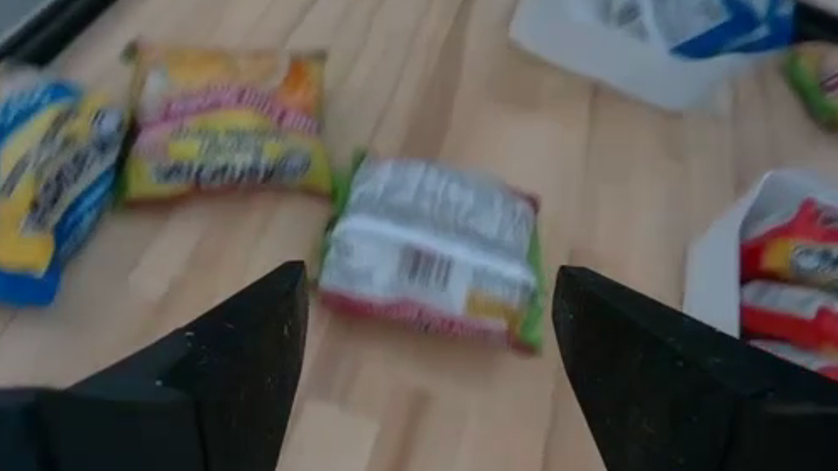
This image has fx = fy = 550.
- the green-edged packet at 431,247 depth estimate: 305mm
